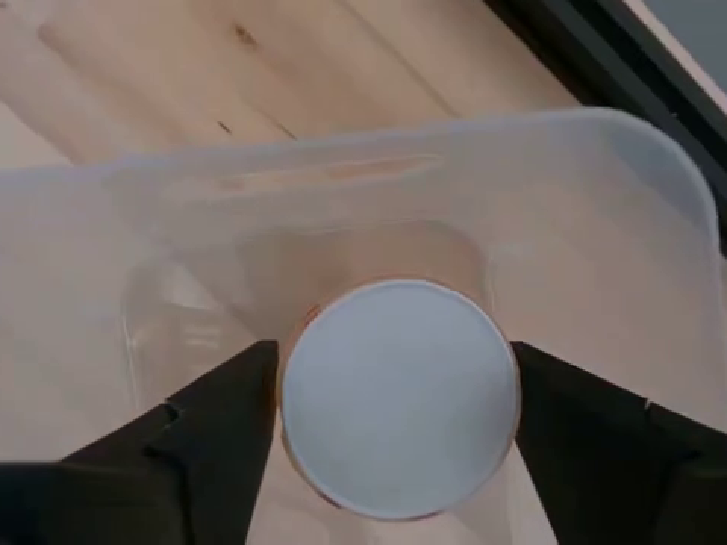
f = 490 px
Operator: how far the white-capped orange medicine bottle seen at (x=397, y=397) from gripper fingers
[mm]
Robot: about 20 millimetres
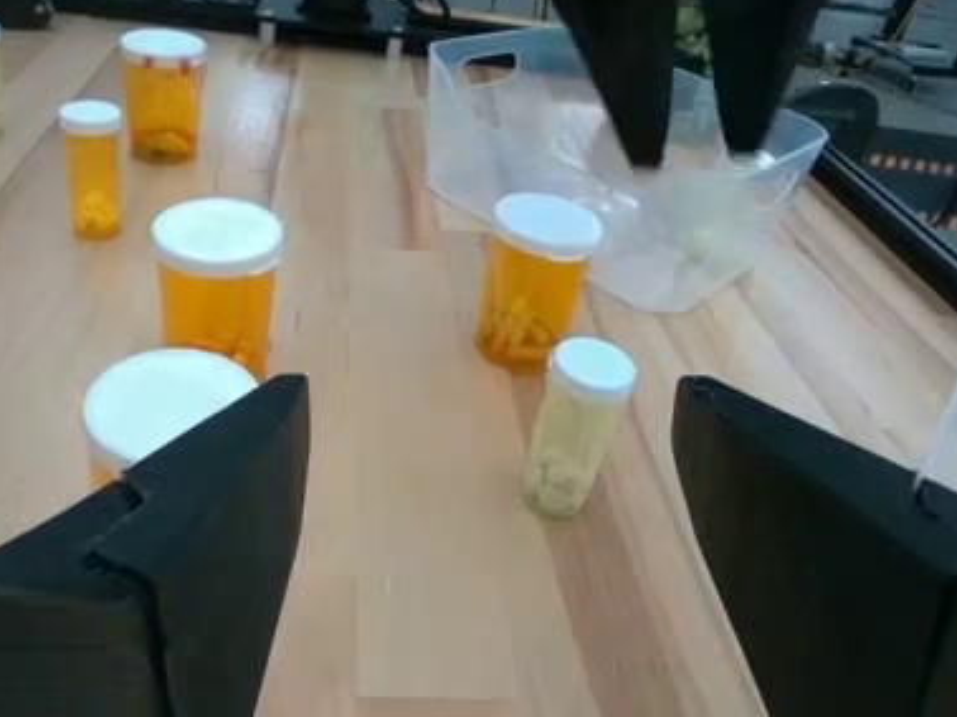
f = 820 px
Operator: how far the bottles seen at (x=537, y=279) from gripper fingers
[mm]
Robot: about 233 millimetres
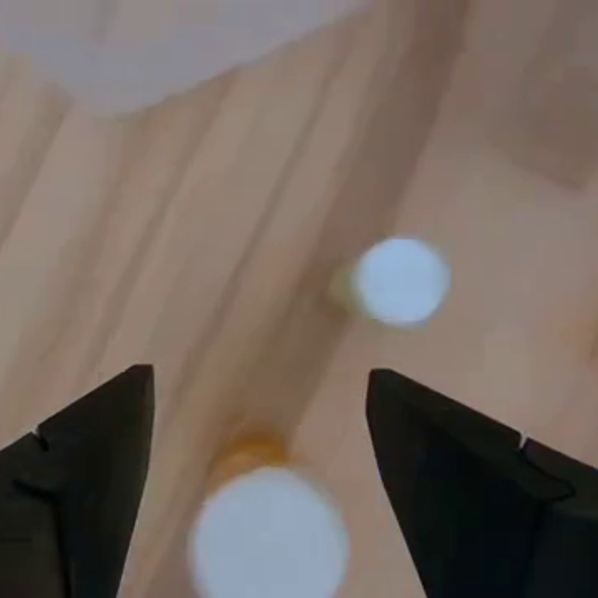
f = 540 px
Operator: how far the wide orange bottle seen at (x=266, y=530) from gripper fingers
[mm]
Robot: about 62 millimetres
